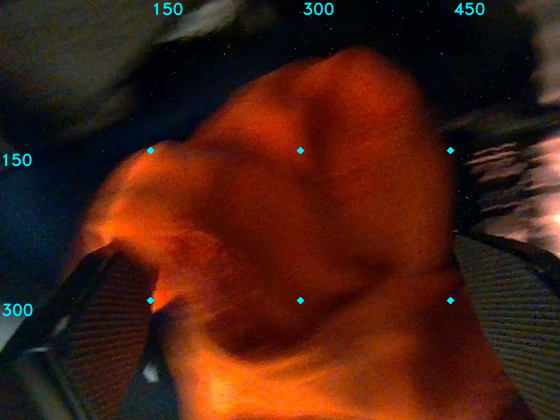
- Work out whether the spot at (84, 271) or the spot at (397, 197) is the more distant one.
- the spot at (397, 197)
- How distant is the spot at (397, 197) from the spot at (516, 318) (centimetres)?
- 4.2 cm
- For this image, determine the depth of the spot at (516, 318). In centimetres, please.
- 8.2 cm
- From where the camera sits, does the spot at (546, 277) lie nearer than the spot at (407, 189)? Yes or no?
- yes
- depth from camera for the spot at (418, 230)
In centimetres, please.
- 10.2 cm
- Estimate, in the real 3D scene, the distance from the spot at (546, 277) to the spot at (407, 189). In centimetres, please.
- 4.0 cm
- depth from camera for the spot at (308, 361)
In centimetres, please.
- 8.7 cm
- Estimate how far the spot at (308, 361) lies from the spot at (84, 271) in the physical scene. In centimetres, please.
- 5.8 cm
